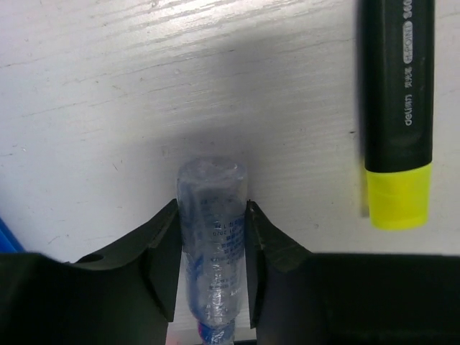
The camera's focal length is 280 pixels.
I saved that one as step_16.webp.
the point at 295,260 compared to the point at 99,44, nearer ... the point at 295,260
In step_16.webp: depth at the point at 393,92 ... 10.9 cm
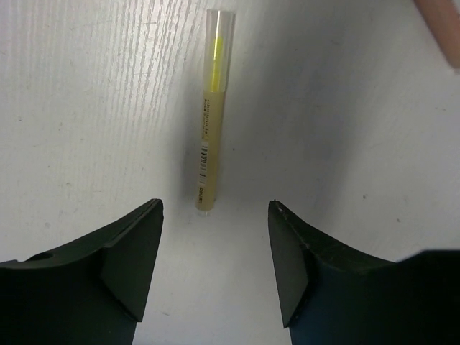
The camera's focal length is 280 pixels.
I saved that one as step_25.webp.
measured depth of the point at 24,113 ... 16.1 cm
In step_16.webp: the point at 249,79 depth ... 12.3 cm
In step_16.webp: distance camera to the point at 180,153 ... 13.9 cm
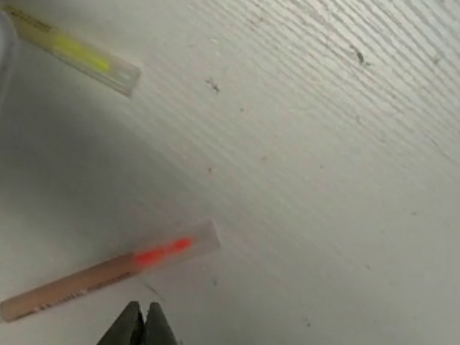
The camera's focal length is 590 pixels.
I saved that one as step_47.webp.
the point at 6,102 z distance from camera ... 27.6 cm
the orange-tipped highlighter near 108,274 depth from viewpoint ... 27.3 cm
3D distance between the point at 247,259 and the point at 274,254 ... 1.3 cm
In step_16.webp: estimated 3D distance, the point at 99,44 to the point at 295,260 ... 11.6 cm
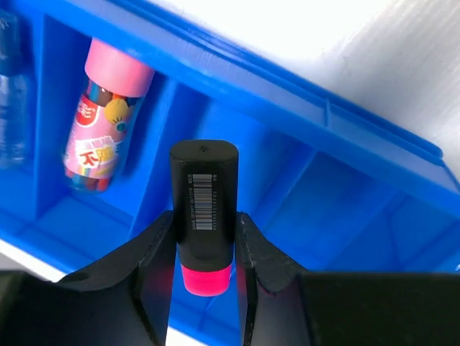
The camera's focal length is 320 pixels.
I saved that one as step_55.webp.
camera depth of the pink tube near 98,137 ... 22.0 cm
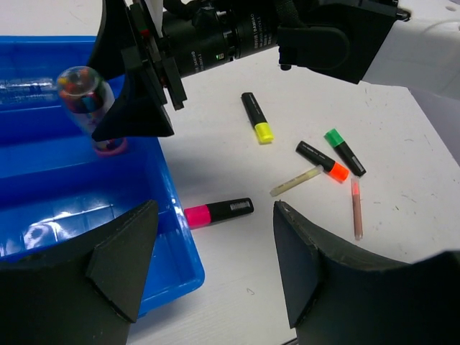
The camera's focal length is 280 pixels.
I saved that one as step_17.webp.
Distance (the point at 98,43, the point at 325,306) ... 29.2 cm
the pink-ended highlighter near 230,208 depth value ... 40.8 cm
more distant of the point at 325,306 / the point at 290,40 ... the point at 290,40
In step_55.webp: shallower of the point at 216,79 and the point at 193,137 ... the point at 216,79
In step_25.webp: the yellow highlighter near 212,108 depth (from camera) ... 15.3 cm
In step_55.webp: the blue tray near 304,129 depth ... 14.2 cm
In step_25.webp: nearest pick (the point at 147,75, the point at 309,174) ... the point at 147,75
